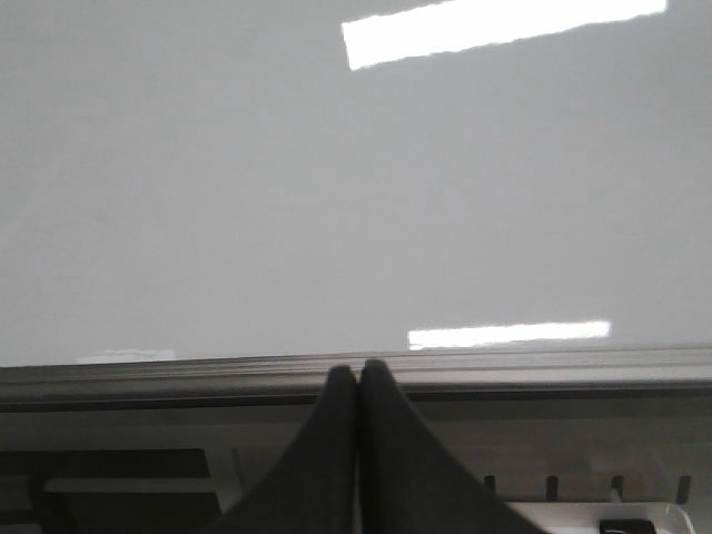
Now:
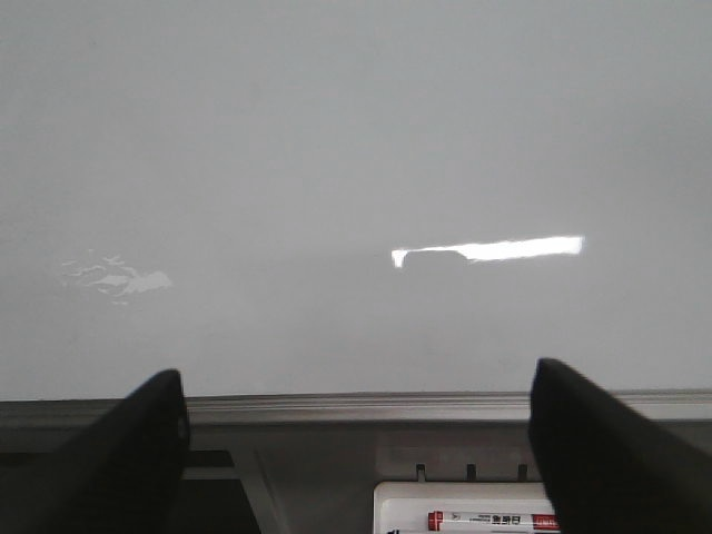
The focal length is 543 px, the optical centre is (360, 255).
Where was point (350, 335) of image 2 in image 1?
[345, 287]
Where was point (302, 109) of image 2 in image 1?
[301, 49]
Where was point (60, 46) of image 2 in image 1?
out of view
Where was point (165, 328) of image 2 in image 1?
[138, 282]
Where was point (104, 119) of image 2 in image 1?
[97, 66]
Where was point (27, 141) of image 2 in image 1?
[17, 91]
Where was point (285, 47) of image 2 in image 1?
out of view
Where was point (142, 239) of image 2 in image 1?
[123, 186]
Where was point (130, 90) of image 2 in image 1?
[127, 37]
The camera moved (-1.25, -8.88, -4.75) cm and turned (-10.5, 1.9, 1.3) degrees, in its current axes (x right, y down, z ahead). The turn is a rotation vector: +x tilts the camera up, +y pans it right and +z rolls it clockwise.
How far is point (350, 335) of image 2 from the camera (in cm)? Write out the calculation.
Same point in image 1: (345, 287)
Lens distortion: small
Without the rotation = (345, 287) rotated by (10.5, -1.9, -1.3) degrees = (326, 188)
Shift in y = 188 - 335 = -147 px
Pixels from centre = 188 - 255 = -67 px
Depth = (focal length × move down - pixels from centre × move ahead) / shift = (543 × (-8.88) - (-67) × (-4.75)) / (-147) = (-4821.84 - 318.25) / (-147) = -5140.09 / (-147) = 35.0 cm
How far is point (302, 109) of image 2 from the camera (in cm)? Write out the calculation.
Same point in image 1: (301, 49)
Lens distortion: small
Without the rotation = (301, 49) rotated by (10.5, -1.9, -1.3) degrees = (270, -74)
Shift in y = -74 - 109 = -183 px
Pixels from centre = -74 - 255 = -329 px
Depth = (focal length × move down - pixels from centre × move ahead) / shift = (543 × (-8.88) - (-329) × (-4.75)) / (-183) = (-4821.84 - 1562.75) / (-183) = -6384.59 / (-183) = 34.9 cm
